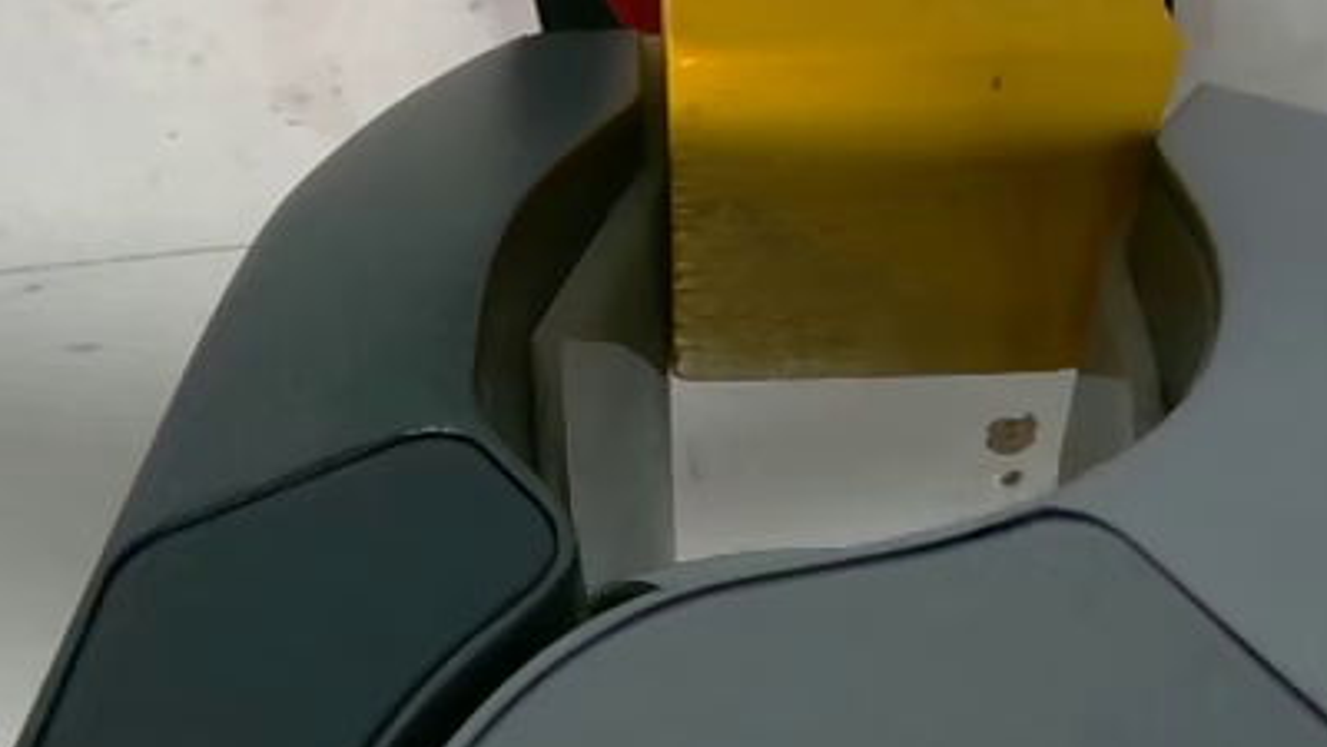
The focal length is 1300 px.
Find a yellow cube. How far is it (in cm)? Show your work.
Position in the image: (923, 44)
Endpoints: (669, 94), (1169, 86)
Span in the image = sqrt((1169 - 669)^2 + (94 - 86)^2) = 500 px
Physical span: about 3.7 cm
Depth = focal length * physical span / span in the image = 1300 * 3.7 / 500 = 9.6 cm
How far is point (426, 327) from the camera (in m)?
0.08
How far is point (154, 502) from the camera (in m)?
0.07
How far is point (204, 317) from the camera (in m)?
0.24
